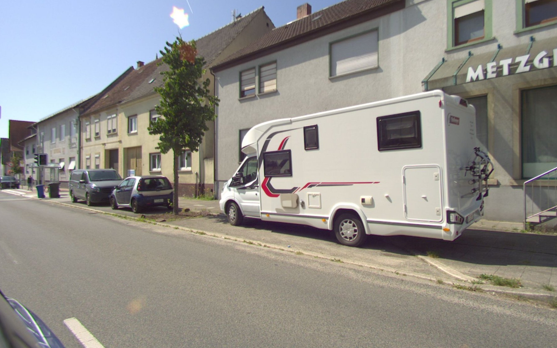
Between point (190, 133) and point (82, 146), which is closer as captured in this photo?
point (190, 133)

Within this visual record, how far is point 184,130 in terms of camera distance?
11244mm

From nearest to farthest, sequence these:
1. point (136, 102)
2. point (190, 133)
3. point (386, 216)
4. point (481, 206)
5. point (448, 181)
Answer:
point (448, 181) → point (386, 216) → point (481, 206) → point (190, 133) → point (136, 102)

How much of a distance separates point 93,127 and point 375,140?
31124 millimetres

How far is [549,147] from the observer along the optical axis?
7945mm

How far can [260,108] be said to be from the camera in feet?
48.8

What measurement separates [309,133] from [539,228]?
556 centimetres

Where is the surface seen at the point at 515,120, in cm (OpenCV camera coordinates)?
(634, -139, 825)

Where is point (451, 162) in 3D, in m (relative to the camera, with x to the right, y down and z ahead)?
(2.79, -0.17, 4.98)

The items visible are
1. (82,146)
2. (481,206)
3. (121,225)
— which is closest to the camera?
(481,206)

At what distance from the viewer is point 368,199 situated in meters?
5.96

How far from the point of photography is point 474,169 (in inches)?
233

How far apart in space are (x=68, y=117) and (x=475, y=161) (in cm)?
4027

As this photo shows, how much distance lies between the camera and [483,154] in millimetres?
5473

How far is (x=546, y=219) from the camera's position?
7614 millimetres

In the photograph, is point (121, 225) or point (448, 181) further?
point (121, 225)

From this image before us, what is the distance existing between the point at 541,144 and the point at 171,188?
41.6 ft

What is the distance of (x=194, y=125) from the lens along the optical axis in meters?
10.6

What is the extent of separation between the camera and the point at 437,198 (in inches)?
202

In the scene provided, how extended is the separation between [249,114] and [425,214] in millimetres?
11409

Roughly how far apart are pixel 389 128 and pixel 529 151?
209 inches

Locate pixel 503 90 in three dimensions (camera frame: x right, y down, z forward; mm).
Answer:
(6156, -2232, 8421)

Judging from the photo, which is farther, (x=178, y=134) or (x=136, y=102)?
(x=136, y=102)
